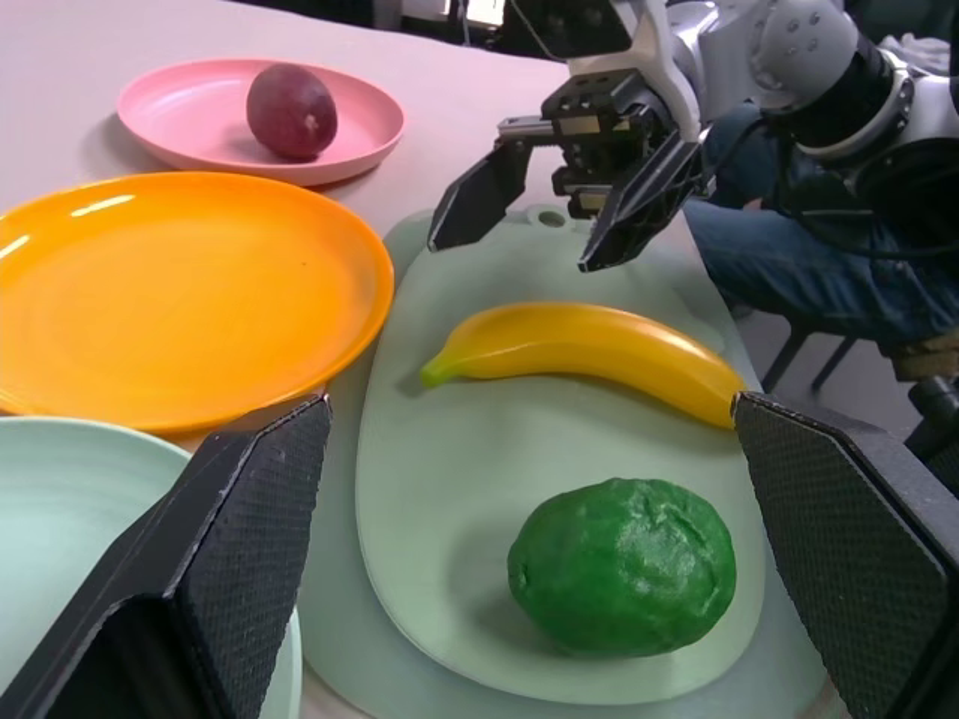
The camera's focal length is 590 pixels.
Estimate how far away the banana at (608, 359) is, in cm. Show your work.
Actual size ≈ 13.8 cm
Endpoints: (449, 337), (741, 378)
Size in the image = √((741 - 449)² + (378 - 337)²) = 295 px
Distance from the camera = focal length × actual size / size in the image = 590 × 13.8 / 295 = 27.6 cm
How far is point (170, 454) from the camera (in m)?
0.199
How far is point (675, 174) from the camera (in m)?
0.218
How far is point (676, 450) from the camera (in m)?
0.263
